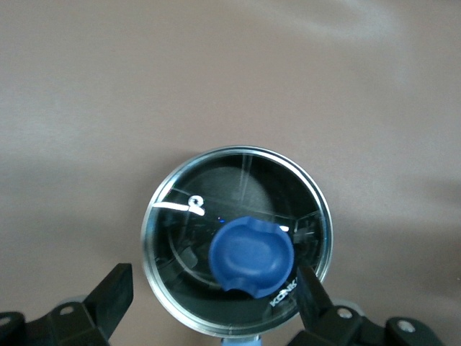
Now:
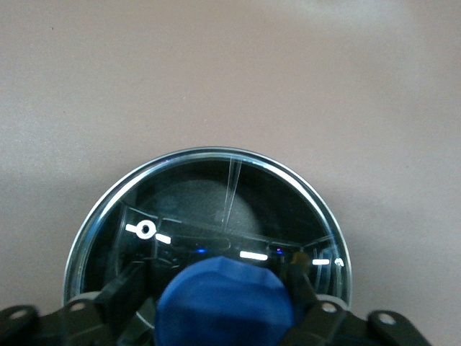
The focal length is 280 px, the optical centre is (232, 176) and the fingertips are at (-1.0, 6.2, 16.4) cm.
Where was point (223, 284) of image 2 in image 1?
[250, 233]
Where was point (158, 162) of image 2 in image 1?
[199, 157]
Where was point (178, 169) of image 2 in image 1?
[212, 160]
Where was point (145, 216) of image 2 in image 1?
[189, 195]
